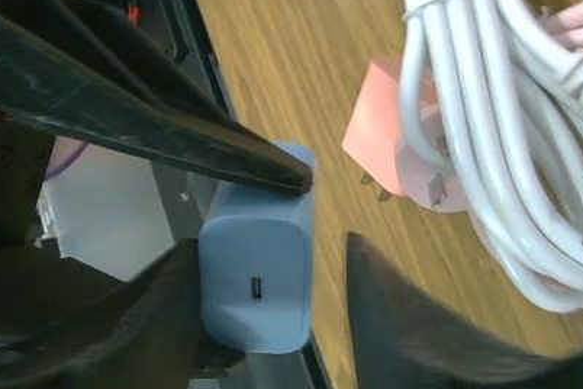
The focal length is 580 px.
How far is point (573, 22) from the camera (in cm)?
17.4
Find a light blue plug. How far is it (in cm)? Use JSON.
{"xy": [257, 232], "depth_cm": 13.3}
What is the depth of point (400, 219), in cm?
26.5
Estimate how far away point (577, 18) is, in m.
0.172
